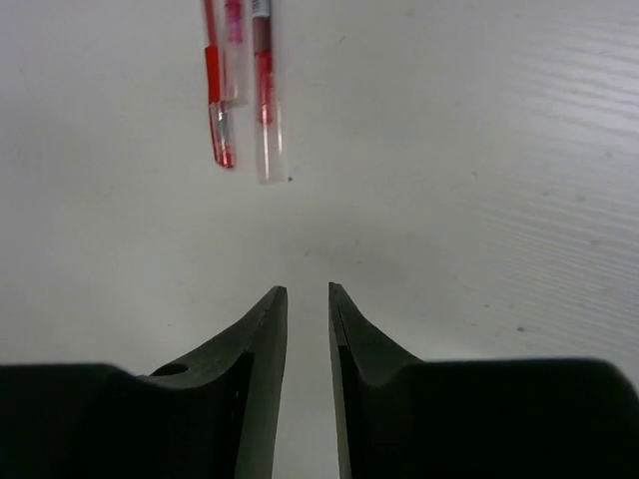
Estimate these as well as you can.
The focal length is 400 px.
* **jaw tips to the red pen @ x=218, y=115 forward along the tool axis:** 11.5 cm.
* **L/R offset from the gripper to the red pen @ x=218, y=115:** 5.2 cm to the left.
